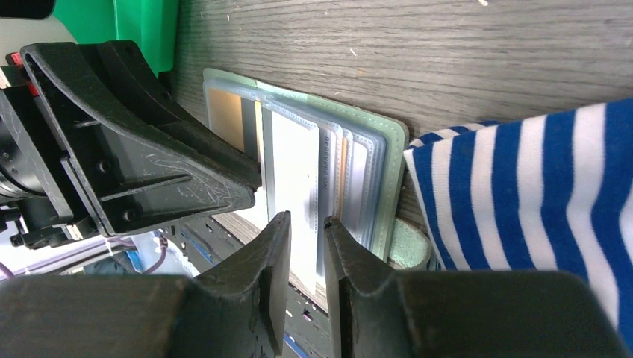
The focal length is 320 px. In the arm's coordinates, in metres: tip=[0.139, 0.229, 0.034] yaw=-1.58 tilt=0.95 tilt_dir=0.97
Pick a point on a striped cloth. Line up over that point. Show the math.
Striped cloth: pixel (524, 182)
Spot straight below the gripper: (332, 210)
Gap right in the picture: about 0.083 m
Gap up in the picture: about 0.048 m
Picture right, in the arm's axes = (cos(yaw), sin(yaw)) = (cos(-1.58), sin(-1.58)) = (-0.009, -1.000)
Picture up, in the arm's axes = (-sin(yaw), cos(yaw)) = (1.000, -0.009)
Move = gap right * picture right + gap up * picture up = 0.083 * (-0.009, -1.000) + 0.048 * (1.000, -0.009) = (0.047, -0.083) m
Target = tip + move = (0.139, 0.229) + (0.047, -0.083) = (0.186, 0.146) m
Length of the move = sqrt(0.047^2 + (-0.083)^2) = 0.095 m
Lined up before the move (within 0.02 m)? 0.095 >= 0.02, so no
